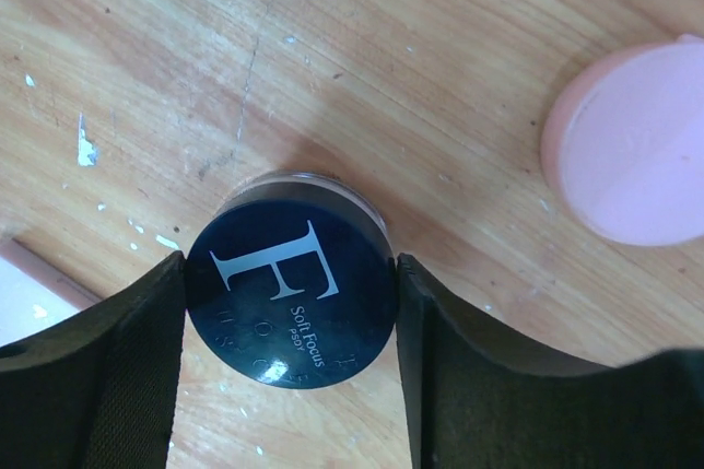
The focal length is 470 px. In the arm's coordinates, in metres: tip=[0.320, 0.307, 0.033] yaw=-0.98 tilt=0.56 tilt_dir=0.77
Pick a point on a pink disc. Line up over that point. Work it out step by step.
Pink disc: at (661, 140)
Where the gripper would land: (296, 265)
Error right in the picture ≈ 0.097 m
Error up in the picture ≈ 0.042 m
Picture right, in the arm's axes = (cos(yaw), sin(yaw)) = (cos(-0.98), sin(-0.98)) = (0.557, -0.830)
Picture up, in the arm's axes = (-sin(yaw), cos(yaw)) = (0.830, 0.557)
Move = error right · picture right + error up · picture up = 0.097 · (0.557, -0.830) + 0.042 · (0.830, 0.557) = (0.089, -0.057) m
Target = tip + move = (0.320, 0.307) + (0.089, -0.057) = (0.409, 0.250) m
Length of the move = √(0.089² + (-0.057)²) = 0.106 m
Lined up before moving (within 0.02 m)? 0.106 ≥ 0.02, so no
